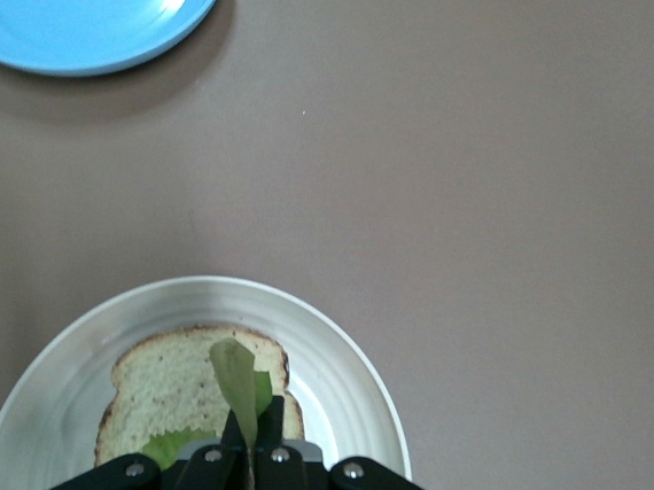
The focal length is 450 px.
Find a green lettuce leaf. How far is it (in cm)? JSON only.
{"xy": [235, 380], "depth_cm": 15.1}
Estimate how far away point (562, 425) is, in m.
0.248
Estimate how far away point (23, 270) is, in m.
0.247
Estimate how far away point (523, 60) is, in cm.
31.6
